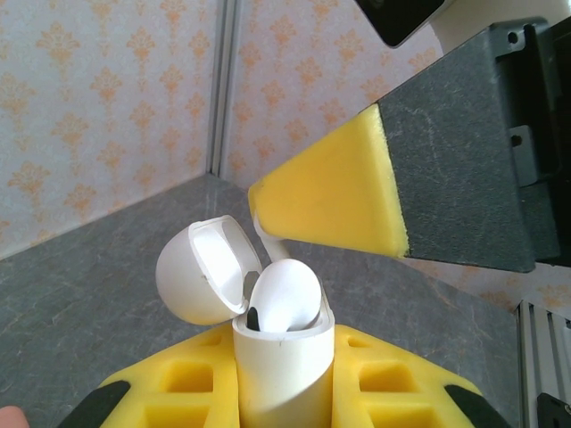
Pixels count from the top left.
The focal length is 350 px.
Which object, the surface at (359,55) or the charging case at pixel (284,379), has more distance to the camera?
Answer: The surface at (359,55).
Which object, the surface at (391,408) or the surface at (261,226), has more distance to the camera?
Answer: The surface at (261,226).
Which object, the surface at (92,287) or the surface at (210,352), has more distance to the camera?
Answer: The surface at (92,287).
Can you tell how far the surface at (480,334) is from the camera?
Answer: 55.1 cm.
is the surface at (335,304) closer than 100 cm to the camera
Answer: Yes.
